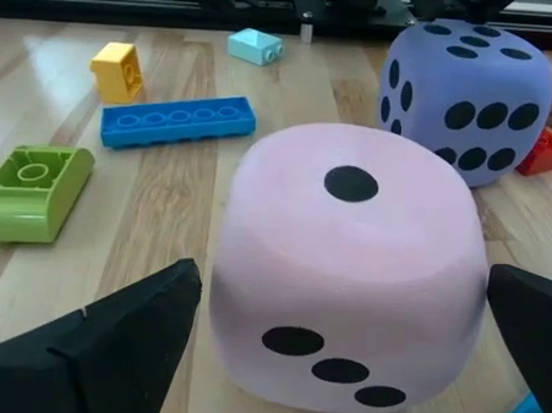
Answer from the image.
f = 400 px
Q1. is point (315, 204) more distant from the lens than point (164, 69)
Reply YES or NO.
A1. NO

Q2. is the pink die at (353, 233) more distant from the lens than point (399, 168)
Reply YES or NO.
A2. NO

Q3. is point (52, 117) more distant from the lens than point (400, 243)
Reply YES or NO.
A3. YES

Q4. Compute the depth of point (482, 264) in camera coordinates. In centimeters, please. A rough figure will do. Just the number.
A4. 11

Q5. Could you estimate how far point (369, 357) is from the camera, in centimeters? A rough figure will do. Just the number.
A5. 11

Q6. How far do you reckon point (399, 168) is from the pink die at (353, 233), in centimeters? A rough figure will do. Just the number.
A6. 3

